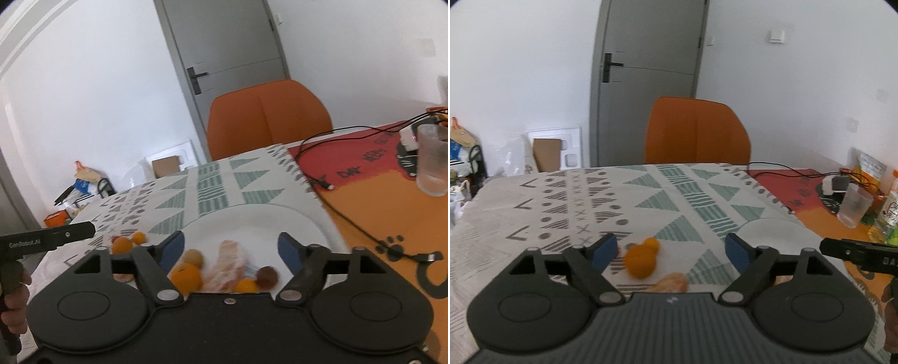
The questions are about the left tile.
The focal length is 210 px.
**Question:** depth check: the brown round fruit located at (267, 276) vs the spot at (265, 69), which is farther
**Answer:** spot at (265, 69)

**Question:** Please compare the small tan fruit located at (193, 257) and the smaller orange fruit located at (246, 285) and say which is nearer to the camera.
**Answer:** smaller orange fruit

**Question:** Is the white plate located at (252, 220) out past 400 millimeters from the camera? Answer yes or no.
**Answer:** no

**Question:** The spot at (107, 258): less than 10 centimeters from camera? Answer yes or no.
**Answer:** yes

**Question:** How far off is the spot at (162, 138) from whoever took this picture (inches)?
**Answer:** 67.8

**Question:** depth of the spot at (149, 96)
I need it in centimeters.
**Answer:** 154.9

